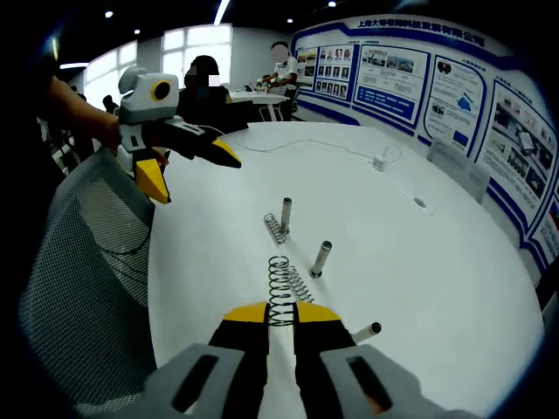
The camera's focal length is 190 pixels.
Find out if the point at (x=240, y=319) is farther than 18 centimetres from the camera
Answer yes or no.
no
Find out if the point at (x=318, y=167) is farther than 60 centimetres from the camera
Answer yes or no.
no
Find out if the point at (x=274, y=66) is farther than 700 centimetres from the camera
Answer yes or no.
no
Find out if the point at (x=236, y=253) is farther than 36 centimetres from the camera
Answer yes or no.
no
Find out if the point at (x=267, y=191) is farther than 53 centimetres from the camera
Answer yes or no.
no
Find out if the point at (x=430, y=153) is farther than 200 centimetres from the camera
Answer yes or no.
no
